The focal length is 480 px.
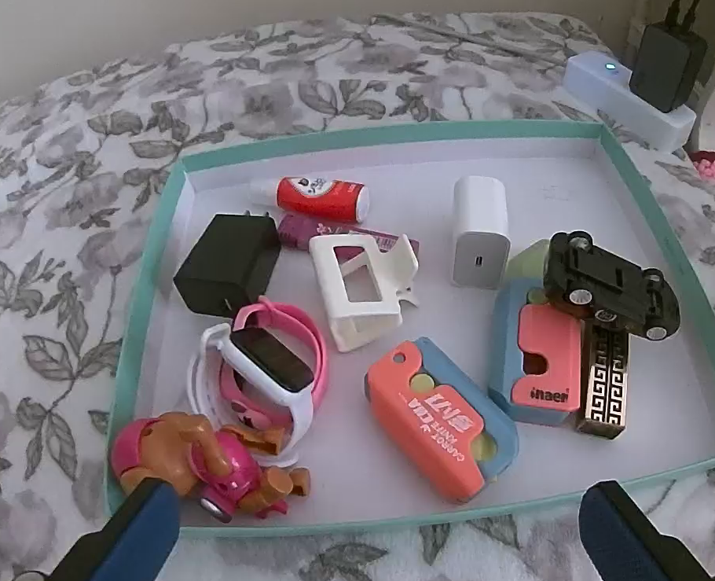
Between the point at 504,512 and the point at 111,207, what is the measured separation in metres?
0.328

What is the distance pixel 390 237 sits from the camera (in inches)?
10.23

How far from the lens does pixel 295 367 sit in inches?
7.66

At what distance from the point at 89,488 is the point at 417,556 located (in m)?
0.164

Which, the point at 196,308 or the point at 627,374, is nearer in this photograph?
the point at 627,374

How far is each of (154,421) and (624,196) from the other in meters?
0.295

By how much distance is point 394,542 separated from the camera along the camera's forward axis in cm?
17.9

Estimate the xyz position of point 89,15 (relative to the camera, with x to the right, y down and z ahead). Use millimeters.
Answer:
(-351, -371, 490)

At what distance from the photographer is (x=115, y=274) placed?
0.287 m

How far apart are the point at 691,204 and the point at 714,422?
17.2cm

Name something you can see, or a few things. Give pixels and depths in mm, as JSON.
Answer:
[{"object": "teal tray", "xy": [713, 337], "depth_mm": 195}]

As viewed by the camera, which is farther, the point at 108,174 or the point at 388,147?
the point at 108,174

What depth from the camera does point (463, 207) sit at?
0.228 metres

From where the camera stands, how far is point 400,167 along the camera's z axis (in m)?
0.311

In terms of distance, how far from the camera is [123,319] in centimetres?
26.4

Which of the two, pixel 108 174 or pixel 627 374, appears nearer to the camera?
pixel 627 374

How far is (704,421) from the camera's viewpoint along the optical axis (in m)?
0.188

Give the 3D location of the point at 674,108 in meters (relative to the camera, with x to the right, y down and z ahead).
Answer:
(0.241, -0.149, 0.297)
